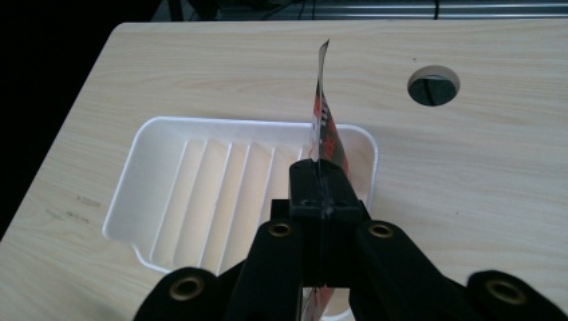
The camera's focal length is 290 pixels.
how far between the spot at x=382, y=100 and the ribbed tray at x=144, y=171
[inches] 10.2
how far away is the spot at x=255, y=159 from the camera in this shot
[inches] 11.0
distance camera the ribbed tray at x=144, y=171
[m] 0.293
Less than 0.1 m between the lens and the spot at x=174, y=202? no
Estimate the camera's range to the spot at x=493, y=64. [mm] 288
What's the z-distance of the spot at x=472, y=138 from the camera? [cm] 27.2
